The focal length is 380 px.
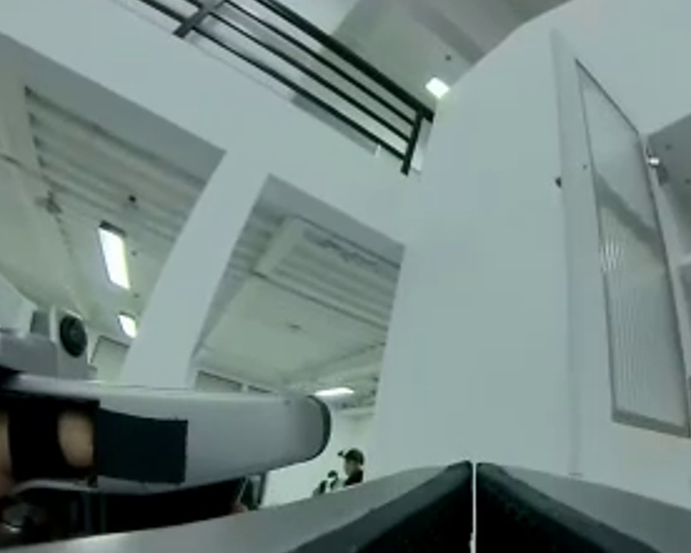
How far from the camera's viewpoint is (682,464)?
0.905ft

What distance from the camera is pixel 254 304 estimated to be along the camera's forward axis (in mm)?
3528

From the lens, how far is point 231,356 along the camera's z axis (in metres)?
5.11

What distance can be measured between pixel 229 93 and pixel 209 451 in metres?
1.97

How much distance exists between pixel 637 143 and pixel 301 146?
156.7 cm

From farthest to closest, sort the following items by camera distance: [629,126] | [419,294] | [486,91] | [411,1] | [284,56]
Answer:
[411,1]
[284,56]
[486,91]
[419,294]
[629,126]

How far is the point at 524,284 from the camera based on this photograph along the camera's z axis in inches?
41.57

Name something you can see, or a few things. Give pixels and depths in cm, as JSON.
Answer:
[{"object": "door", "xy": [629, 253], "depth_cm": 34.6}]

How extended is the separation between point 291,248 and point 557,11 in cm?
210.9

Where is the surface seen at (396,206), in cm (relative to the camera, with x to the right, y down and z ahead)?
(26.0, -37.3, 200.0)

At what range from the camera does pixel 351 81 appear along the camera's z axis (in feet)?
8.08

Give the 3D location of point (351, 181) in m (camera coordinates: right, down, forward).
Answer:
(0.020, -0.474, 1.914)

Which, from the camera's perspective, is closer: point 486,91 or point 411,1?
point 486,91

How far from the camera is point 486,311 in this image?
3.815 ft

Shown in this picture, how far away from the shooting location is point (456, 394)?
3.719 feet

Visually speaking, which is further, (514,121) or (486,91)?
(486,91)

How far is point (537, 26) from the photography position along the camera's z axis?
1.75m

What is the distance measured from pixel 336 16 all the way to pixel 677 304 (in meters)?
3.41
